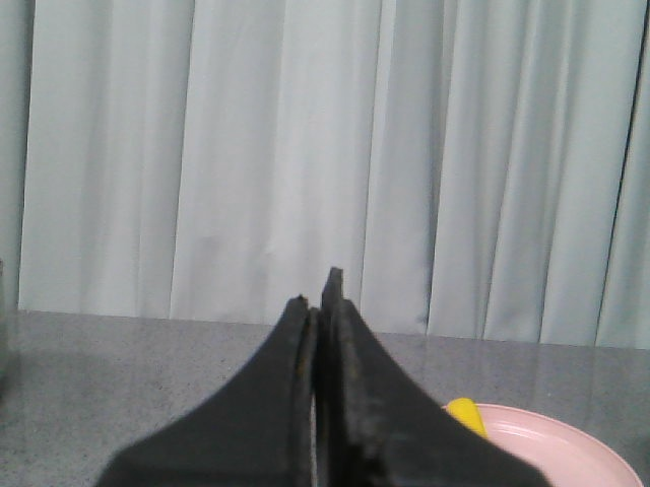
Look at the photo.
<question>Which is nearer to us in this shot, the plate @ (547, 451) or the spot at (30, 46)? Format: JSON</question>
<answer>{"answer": "plate @ (547, 451)"}</answer>
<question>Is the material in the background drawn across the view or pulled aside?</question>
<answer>It is drawn across the view.</answer>
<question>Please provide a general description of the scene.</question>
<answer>A dark gripper extends over a speckled grey surface, with a pink, round-edged dish and a yellow object to its right. Pale curtain-like material hangs in vertical folds across the background. Other objects are only partly visible at the left and right edges of the photo.</answer>
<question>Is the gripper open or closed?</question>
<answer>The gripper appears to be closed, or very nearly so.</answer>
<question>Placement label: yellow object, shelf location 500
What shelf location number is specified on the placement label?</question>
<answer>The specified shelf location number is 500.</answer>
